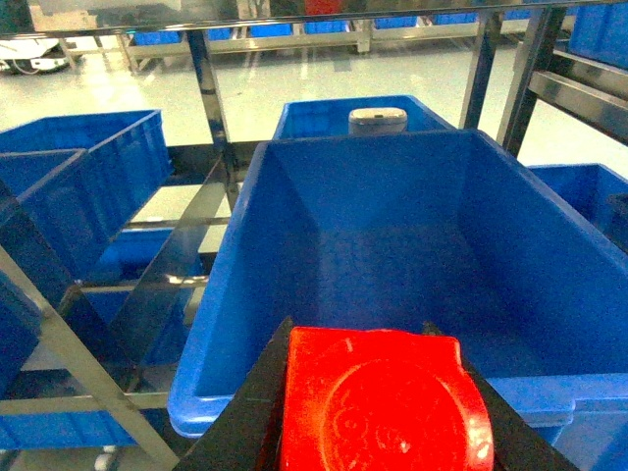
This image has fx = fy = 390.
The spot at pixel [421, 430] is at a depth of 0.062 meters.
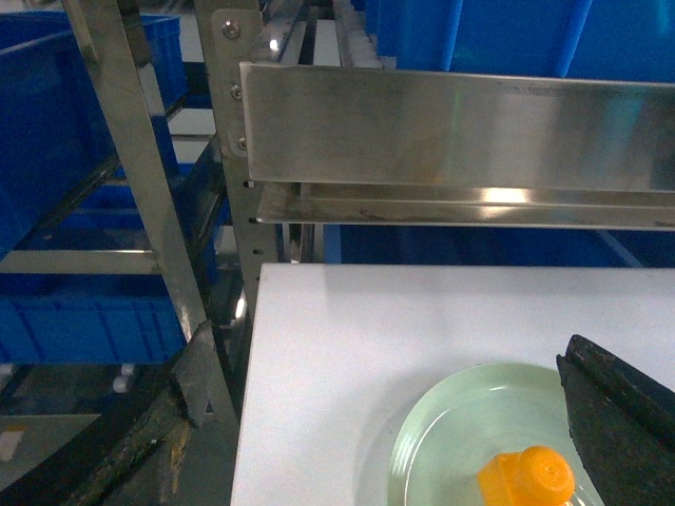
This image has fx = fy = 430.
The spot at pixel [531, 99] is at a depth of 0.240 meters.
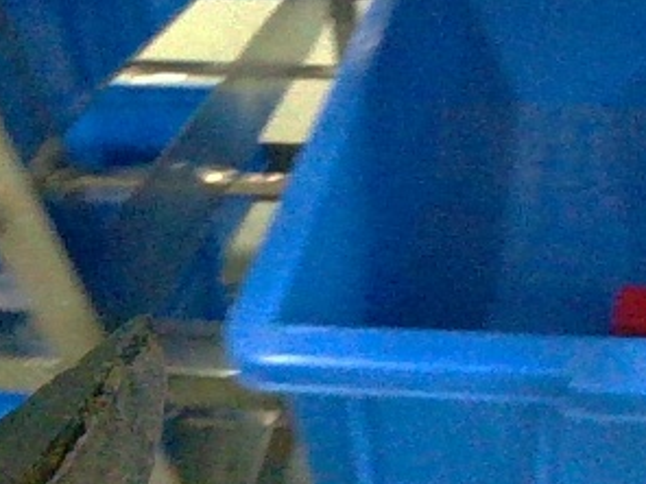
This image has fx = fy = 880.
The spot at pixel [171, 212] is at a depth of 0.641 meters.
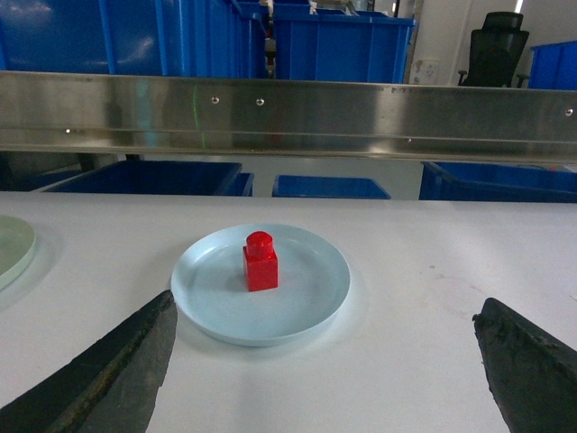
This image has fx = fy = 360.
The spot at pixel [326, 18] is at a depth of 0.855 meters.
